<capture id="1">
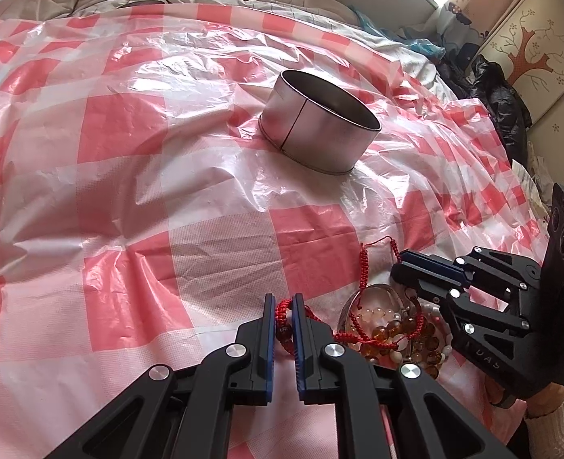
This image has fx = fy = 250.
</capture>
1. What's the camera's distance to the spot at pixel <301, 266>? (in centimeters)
~13.9 centimeters
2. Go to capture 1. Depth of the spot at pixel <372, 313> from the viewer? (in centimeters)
~14.6 centimeters
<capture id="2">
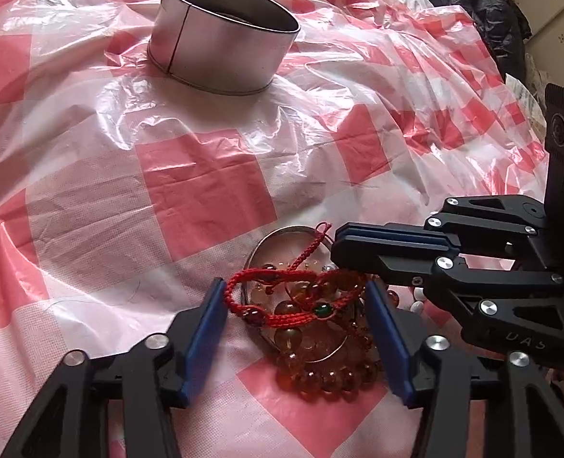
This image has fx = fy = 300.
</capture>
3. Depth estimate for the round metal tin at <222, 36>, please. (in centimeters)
~13.7 centimeters
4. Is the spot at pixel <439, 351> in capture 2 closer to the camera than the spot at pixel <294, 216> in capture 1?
Yep
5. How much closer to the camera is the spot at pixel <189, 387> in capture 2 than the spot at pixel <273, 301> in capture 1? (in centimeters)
4.3 centimeters
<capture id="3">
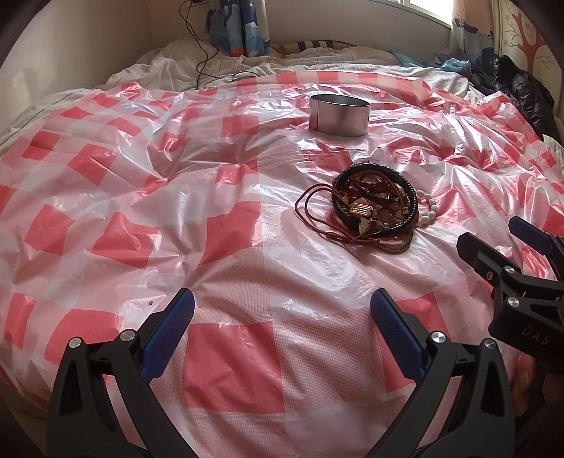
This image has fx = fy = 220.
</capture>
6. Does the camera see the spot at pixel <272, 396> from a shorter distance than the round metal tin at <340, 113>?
Yep
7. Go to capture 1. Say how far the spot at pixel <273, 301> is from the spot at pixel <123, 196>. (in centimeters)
~9.9 centimeters
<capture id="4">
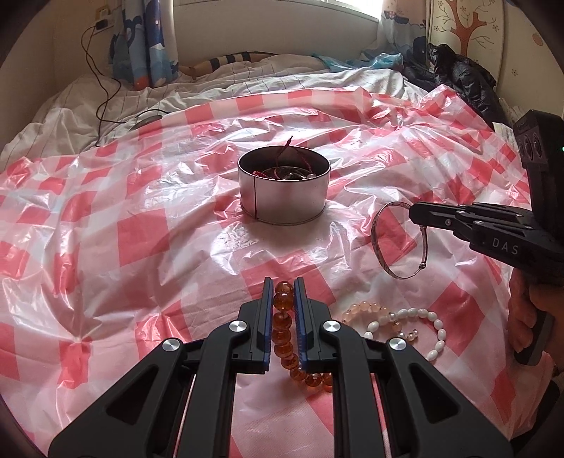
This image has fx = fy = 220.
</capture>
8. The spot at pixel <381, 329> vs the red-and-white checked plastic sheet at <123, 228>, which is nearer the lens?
The spot at pixel <381, 329>
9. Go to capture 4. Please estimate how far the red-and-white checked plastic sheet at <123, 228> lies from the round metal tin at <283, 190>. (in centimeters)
~16.7 centimeters
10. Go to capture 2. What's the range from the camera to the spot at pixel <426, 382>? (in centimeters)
~6.5 centimeters
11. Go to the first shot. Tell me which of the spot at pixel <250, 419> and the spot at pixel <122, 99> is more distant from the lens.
The spot at pixel <122, 99>
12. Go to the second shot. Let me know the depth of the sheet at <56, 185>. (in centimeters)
~9.8 centimeters
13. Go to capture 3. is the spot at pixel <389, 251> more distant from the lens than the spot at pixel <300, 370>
Yep
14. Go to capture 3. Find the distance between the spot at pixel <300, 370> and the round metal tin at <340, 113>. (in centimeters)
~30.6 centimeters
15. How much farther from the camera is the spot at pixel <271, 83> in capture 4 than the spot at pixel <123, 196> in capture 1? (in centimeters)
44.2 centimeters
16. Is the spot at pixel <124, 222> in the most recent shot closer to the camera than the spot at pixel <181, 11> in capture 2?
Nope
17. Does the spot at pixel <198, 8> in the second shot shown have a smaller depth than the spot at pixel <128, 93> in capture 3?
Yep
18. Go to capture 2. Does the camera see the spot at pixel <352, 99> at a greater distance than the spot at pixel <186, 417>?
Yep
